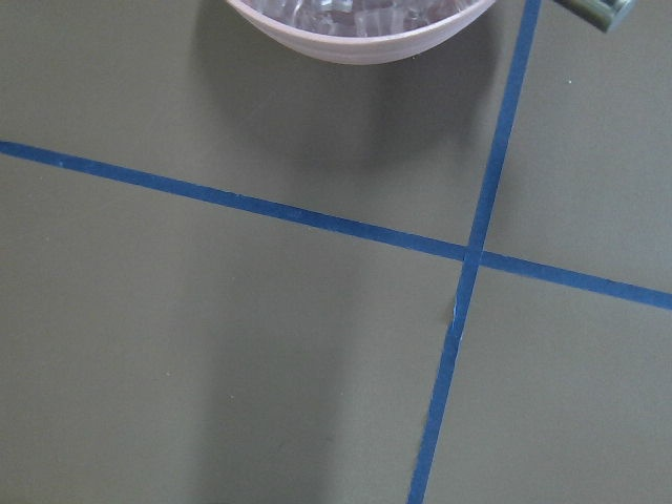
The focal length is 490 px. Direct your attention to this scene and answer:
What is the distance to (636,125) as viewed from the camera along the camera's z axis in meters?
0.315

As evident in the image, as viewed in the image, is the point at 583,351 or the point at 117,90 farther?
the point at 117,90

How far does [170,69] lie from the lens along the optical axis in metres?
0.336

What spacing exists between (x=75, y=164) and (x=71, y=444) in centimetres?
19.3

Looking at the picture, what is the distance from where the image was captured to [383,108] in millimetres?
326

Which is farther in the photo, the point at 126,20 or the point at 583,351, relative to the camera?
the point at 126,20

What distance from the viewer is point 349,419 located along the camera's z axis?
321 millimetres

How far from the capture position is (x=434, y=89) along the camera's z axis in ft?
1.062

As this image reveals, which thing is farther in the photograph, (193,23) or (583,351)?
(193,23)

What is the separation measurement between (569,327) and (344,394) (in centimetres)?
15.3

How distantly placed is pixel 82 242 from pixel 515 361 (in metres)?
0.303

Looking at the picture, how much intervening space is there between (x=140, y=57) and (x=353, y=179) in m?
0.172

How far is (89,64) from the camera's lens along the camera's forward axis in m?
0.339

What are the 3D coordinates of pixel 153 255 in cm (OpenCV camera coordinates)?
(-12.6, 0.4, 33.2)

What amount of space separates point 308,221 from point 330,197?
2.1cm

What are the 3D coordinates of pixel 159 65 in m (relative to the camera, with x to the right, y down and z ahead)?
(-0.123, -0.128, 0.336)

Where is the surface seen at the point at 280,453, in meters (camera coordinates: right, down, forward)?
(-0.038, 0.135, 0.323)

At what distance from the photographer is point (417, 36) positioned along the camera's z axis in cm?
22.9

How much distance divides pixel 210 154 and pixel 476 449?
0.264 meters

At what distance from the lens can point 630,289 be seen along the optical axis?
31.3cm

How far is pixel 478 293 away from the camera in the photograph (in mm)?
318
